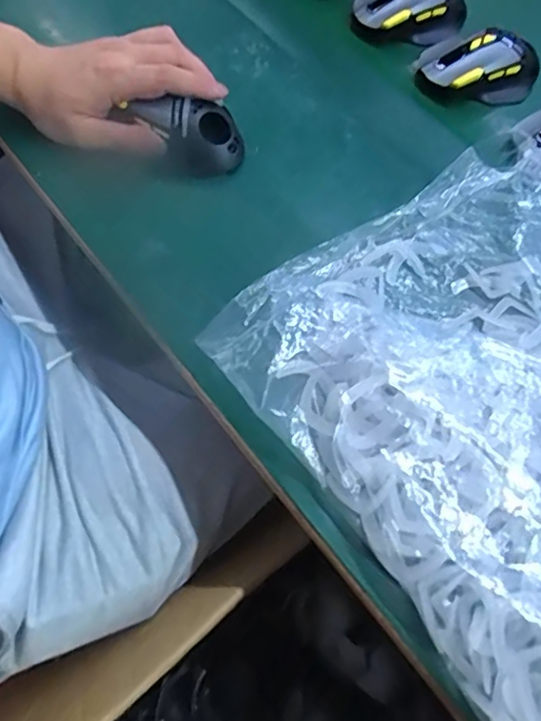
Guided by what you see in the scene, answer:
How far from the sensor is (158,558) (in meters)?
0.449

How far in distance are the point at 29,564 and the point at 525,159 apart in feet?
1.502

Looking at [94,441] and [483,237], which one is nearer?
[483,237]

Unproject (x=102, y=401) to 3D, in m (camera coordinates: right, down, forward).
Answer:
(-0.137, 0.031, 0.475)

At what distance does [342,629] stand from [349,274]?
0.327 m

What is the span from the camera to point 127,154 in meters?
0.427

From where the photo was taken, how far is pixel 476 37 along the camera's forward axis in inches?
18.64

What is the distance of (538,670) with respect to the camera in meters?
0.308

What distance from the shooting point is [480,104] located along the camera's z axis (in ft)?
1.610

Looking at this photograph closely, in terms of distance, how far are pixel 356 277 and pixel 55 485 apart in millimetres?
270

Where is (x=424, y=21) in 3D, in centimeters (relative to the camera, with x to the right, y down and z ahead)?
(15.0, -33.0, 50.7)

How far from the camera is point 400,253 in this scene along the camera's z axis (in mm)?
407

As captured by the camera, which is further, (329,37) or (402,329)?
(329,37)

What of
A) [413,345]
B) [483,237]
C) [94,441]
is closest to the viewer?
[413,345]

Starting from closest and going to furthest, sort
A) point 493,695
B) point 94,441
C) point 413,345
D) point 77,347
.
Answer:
1. point 493,695
2. point 413,345
3. point 94,441
4. point 77,347

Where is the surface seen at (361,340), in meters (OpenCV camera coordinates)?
(0.058, -0.014, 0.360)

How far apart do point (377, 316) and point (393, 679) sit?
375 millimetres

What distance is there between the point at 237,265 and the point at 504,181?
0.694 feet

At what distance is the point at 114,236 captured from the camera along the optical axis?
439 millimetres

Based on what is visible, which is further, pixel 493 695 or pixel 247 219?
pixel 247 219

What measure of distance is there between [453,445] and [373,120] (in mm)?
287

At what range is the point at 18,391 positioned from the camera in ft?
1.355

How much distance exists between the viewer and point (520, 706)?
0.305 m
